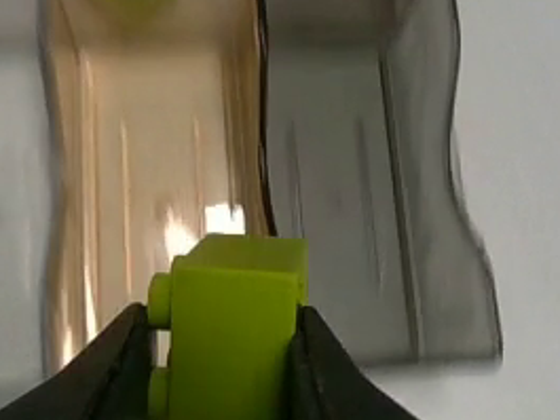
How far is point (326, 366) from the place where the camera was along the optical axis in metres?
0.113

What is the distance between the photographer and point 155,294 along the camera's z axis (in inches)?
5.30

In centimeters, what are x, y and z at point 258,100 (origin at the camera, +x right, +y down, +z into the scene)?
(-0.8, -4.1, 31.5)

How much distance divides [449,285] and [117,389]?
0.805 ft

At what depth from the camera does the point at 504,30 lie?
401mm

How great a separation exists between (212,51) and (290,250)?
24.5 cm

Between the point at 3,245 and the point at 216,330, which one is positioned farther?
the point at 3,245

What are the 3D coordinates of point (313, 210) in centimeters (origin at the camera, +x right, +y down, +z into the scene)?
(1.5, 0.0, 36.6)

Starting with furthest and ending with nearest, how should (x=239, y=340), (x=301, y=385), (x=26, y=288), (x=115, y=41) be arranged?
(x=115, y=41), (x=26, y=288), (x=239, y=340), (x=301, y=385)

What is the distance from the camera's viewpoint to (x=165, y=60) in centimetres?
37.6

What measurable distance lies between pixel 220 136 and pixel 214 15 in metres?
0.052

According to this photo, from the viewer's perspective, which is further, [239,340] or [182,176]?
[182,176]

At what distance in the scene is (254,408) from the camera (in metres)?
0.130

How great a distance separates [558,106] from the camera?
39.4cm

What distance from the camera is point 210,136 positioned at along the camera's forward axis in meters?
0.369

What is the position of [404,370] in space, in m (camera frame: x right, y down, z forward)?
(0.052, 0.068, 0.348)

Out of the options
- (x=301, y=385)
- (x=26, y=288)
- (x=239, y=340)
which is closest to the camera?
(x=301, y=385)

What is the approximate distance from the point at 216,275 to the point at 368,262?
0.238 meters

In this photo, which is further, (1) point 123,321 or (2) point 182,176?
(2) point 182,176

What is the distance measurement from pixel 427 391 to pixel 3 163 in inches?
8.18

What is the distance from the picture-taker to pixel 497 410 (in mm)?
354

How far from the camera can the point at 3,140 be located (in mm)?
360

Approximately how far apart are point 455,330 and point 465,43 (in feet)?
0.479
